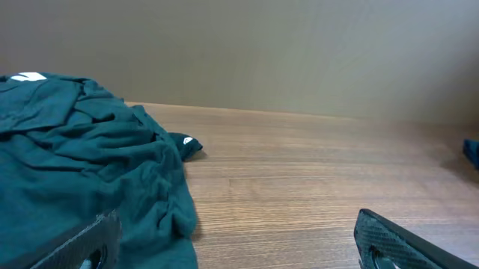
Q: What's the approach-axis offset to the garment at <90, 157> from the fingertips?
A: 0.169 metres
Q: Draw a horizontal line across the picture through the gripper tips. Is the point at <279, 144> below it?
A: no
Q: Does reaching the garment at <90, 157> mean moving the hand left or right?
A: left
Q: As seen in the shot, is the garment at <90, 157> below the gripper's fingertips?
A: no
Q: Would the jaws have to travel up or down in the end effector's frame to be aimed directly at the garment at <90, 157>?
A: down
